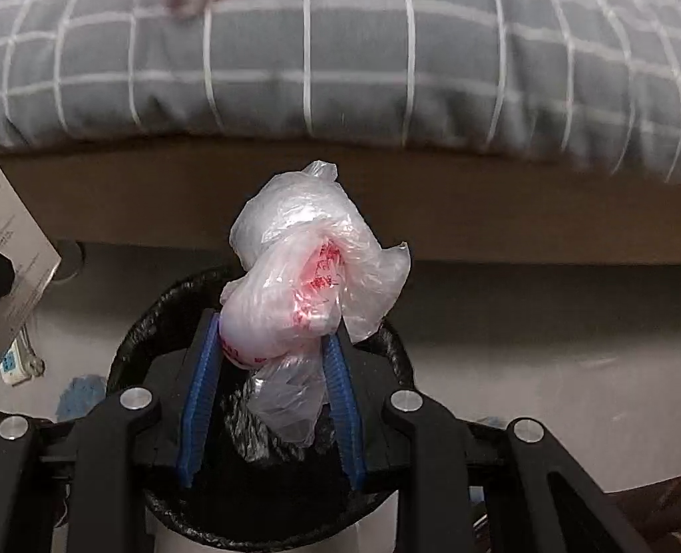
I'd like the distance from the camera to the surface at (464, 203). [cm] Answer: 29.2 centimeters.
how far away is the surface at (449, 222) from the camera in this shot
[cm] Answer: 32.1 centimeters.
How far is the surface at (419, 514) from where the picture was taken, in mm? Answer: 55 millimeters.
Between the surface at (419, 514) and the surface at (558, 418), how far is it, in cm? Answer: 66.2 centimeters.
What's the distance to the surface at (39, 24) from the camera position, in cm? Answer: 16.4 centimeters.
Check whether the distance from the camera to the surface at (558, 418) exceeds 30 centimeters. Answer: Yep.
